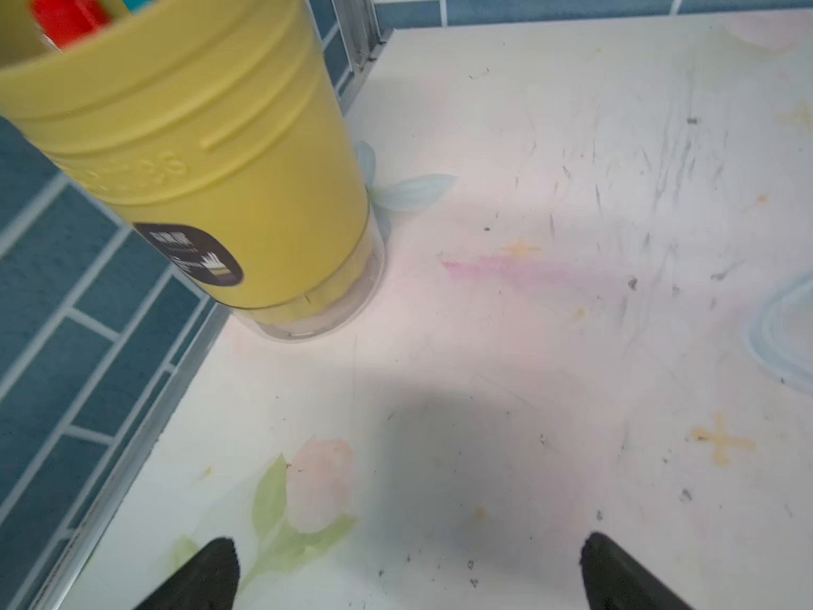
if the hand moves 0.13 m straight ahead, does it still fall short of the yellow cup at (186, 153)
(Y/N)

N

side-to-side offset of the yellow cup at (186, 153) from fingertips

Left 0.076 m

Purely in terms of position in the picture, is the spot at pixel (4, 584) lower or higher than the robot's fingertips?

Lower

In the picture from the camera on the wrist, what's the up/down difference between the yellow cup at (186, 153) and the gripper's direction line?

Up 0.084 m

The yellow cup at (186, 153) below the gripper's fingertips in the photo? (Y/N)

N

